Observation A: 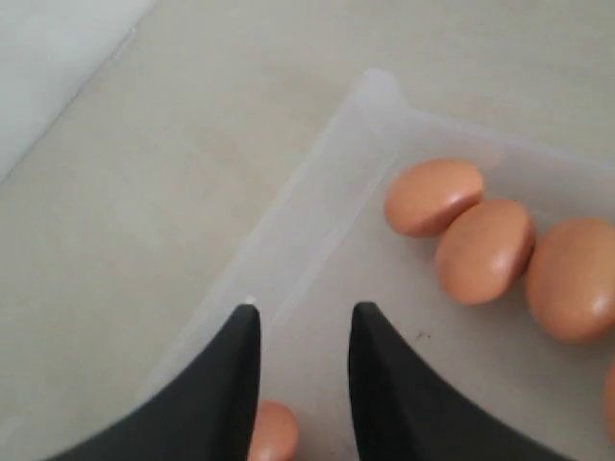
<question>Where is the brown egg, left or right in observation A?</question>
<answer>Right.</answer>
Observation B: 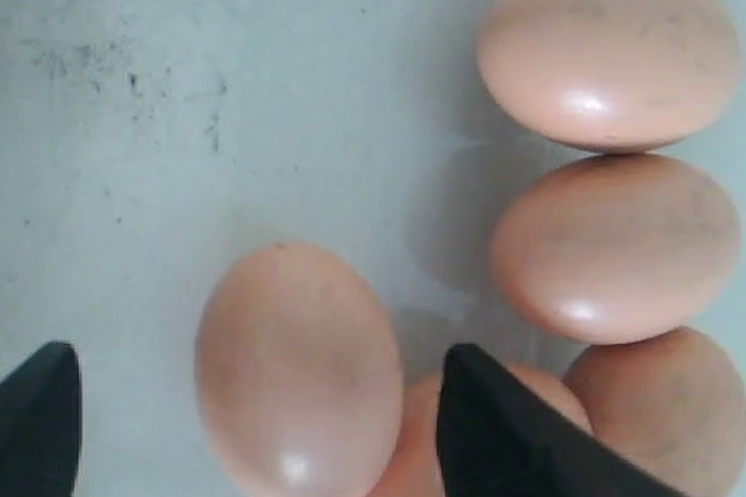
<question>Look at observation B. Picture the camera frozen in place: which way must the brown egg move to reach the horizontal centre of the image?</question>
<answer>Left.</answer>
